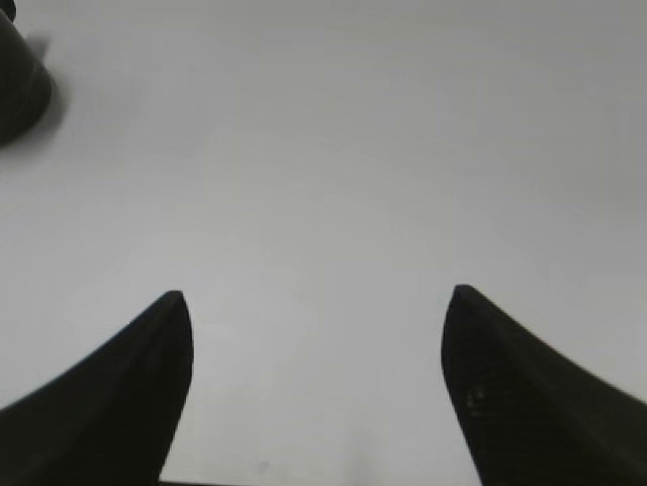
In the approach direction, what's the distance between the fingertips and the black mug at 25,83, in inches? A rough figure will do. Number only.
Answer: 10
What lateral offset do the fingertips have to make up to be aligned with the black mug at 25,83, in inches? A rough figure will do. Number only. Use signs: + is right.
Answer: -8
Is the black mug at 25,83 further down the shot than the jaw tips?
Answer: no
